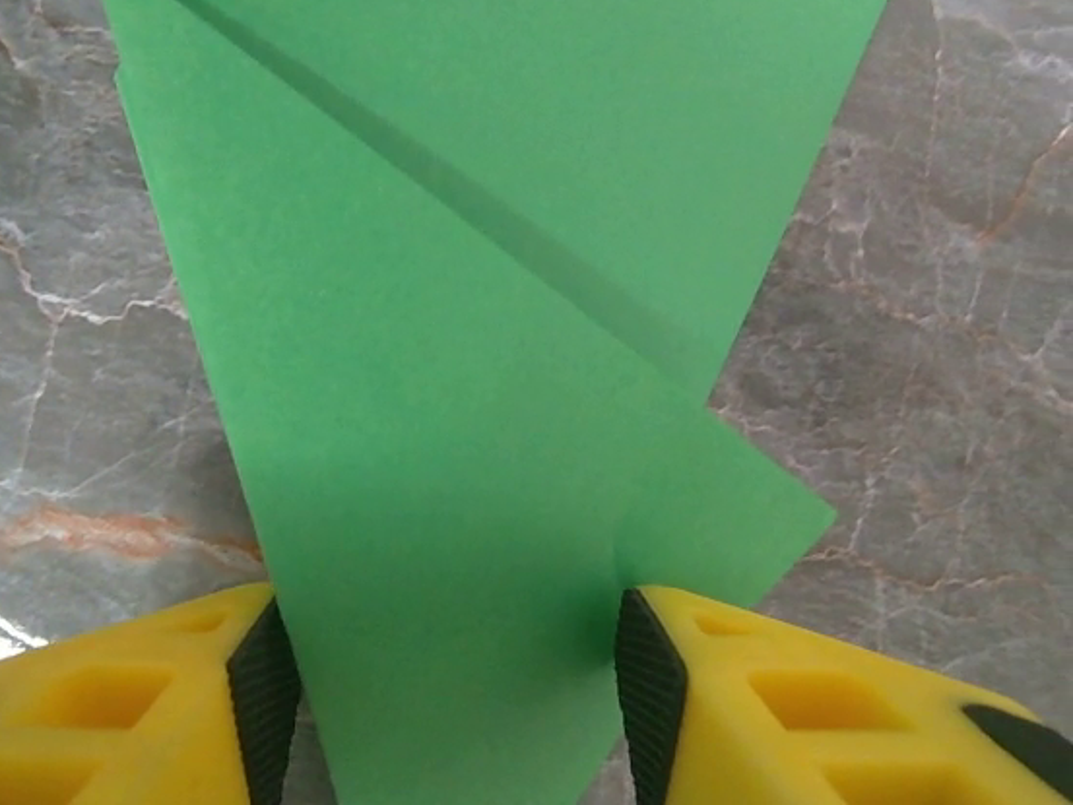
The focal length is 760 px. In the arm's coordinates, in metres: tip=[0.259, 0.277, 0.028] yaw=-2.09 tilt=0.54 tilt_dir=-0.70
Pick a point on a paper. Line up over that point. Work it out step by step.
Paper: pixel (458, 369)
Where the gripper would land: (457, 604)
Gap right in the picture ≈ 0.000 m
Gap up in the picture ≈ 0.031 m
Picture right, in the arm's axes = (cos(yaw), sin(yaw)) = (cos(-2.09), sin(-2.09)) = (-0.496, -0.868)
Picture up, in the arm's axes = (-sin(yaw), cos(yaw)) = (0.868, -0.496)
Move = gap right × picture right + gap up × picture up = 0.000 × (-0.496, -0.868) + 0.031 × (0.868, -0.496) = (0.027, -0.015) m
New position = tip + move = (0.259, 0.277) + (0.027, -0.015) = (0.286, 0.262) m
Length of the move = √(0.027² + (-0.015)²) = 0.031 m
Lined up before moving (within 0.02 m)? 0.031 ≥ 0.02, so no
